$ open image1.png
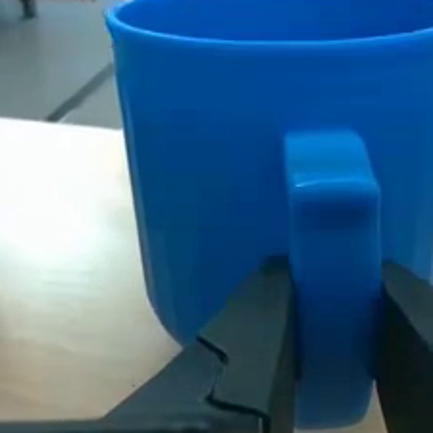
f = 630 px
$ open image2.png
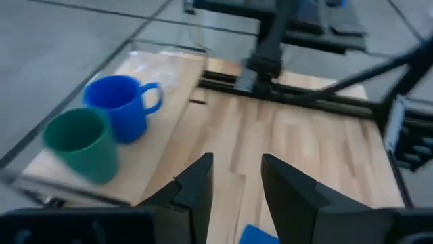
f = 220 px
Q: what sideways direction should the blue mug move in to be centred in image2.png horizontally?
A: right
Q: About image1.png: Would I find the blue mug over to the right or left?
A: right
